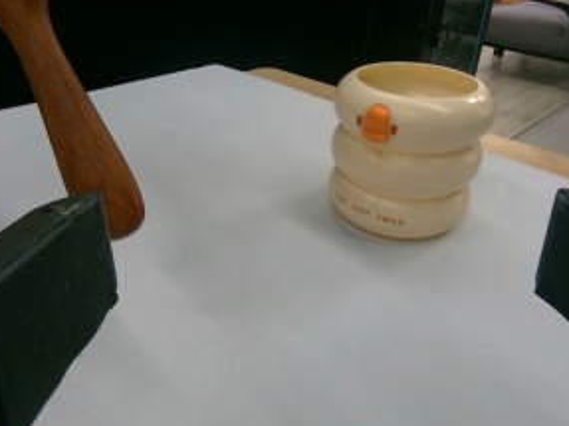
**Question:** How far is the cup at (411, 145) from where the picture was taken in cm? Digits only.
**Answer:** 25.5

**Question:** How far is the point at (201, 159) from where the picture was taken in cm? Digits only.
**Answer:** 40.0

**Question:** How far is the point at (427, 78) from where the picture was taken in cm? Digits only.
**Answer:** 30.2

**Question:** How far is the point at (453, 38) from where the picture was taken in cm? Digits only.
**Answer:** 167.1

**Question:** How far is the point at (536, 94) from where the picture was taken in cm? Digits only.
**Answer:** 284.1

